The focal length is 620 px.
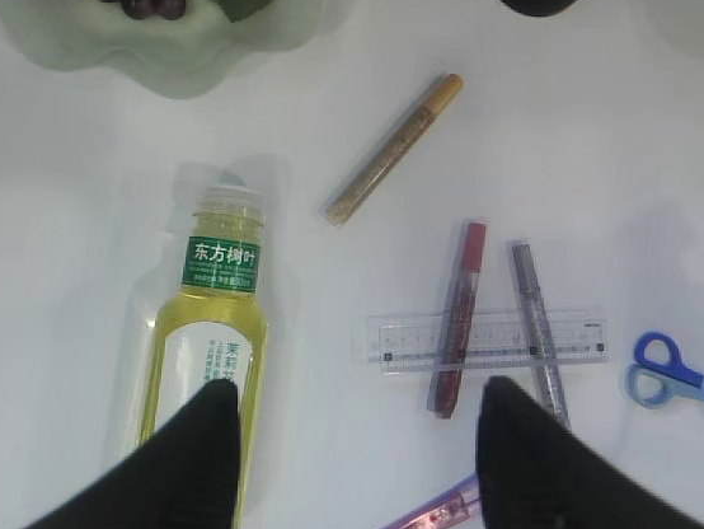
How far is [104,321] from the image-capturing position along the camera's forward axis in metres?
0.368

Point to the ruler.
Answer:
(488,341)

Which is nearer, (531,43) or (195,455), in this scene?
(195,455)

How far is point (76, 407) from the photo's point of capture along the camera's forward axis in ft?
1.189

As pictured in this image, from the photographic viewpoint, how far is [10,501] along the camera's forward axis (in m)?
0.353

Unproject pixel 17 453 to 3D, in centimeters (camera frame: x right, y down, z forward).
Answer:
(-18.8, 10.6, 35.4)

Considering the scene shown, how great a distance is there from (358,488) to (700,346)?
270 mm

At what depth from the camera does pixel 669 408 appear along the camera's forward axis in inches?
17.87

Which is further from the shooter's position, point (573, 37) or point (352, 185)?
point (573, 37)

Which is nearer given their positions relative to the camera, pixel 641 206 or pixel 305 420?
pixel 305 420

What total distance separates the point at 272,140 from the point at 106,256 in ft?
0.401

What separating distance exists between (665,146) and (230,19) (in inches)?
12.57

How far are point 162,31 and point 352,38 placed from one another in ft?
0.392

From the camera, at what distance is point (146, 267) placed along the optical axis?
37.4 cm

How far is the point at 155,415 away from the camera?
319mm

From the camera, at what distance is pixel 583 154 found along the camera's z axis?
0.445 meters

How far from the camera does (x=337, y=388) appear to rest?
0.399 meters

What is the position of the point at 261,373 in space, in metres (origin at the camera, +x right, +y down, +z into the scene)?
(-0.050, 0.060, 0.347)
